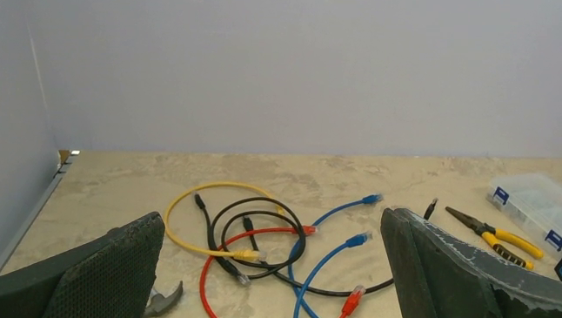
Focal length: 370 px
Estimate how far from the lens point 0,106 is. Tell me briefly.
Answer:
The scene depth at point 0,106 is 546 mm.
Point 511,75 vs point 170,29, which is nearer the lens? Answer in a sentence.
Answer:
Point 511,75 and point 170,29 differ in depth, and the closer of them is point 170,29.
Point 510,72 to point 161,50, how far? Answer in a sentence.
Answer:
Point 161,50 lies at a distance from point 510,72 of about 686 mm.
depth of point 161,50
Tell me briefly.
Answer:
The distance from the camera to point 161,50 is 658 mm.
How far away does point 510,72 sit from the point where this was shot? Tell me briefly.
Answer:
The camera is separated from point 510,72 by 741 mm.
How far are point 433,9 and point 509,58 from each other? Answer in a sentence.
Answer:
The real-world distance between point 433,9 and point 509,58 is approximately 207 mm.
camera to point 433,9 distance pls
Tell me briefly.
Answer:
From the lens, point 433,9 is about 660 mm away.
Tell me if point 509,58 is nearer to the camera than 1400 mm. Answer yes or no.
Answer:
yes
